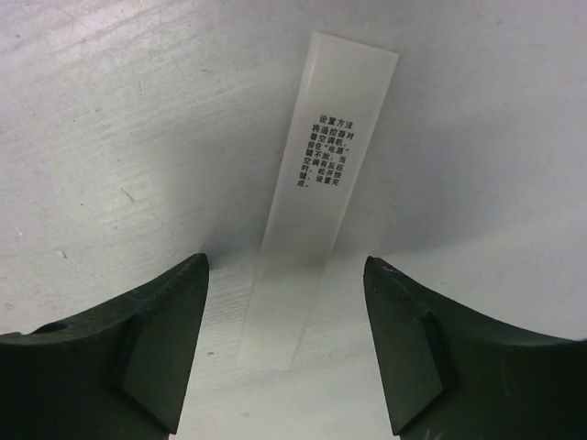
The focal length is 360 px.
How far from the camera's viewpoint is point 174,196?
5.32 inches

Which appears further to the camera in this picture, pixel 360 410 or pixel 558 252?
pixel 360 410

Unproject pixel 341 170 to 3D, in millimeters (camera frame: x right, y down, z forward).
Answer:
(19, -18, 137)

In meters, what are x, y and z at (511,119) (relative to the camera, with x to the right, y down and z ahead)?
(0.082, -0.037, 0.134)

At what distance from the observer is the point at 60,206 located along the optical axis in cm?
13.2

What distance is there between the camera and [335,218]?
5.77 inches

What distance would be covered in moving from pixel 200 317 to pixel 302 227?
53 millimetres

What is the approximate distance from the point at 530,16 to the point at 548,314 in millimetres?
149

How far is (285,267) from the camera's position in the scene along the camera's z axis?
15.6cm

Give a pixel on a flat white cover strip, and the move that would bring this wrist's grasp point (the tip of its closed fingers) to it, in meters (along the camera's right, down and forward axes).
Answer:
(321, 174), offset (0.014, -0.035, -0.013)

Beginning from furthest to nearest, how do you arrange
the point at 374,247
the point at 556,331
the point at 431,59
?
1. the point at 556,331
2. the point at 374,247
3. the point at 431,59

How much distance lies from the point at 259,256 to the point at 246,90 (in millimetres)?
67

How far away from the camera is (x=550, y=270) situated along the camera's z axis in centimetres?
17.3

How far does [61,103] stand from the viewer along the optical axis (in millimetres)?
116

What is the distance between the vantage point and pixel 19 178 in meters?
0.126

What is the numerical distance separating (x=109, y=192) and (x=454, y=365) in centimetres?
12.2

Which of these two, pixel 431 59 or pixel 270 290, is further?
pixel 270 290

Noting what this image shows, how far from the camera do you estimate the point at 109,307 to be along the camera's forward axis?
89 mm
